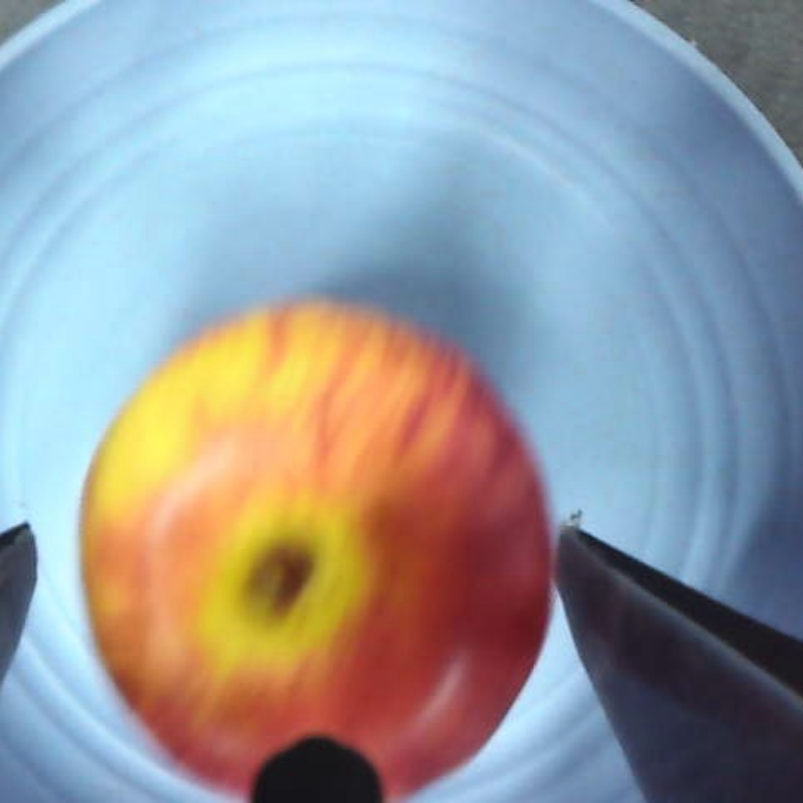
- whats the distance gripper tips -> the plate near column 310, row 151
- ~84 millimetres
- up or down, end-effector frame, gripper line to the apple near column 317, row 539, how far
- 16 millimetres up
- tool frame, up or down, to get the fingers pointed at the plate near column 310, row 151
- up
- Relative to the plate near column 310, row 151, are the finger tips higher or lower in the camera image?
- lower
